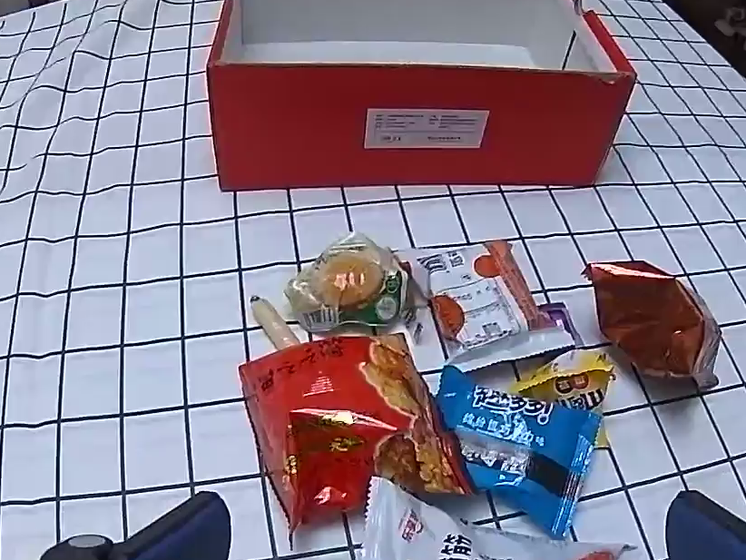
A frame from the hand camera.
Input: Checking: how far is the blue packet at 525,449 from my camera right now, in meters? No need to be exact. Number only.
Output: 0.34
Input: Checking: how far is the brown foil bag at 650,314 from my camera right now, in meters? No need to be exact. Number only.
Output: 0.38
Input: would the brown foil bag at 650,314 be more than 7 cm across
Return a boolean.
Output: False
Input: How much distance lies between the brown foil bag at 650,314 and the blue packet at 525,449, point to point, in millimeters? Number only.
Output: 113
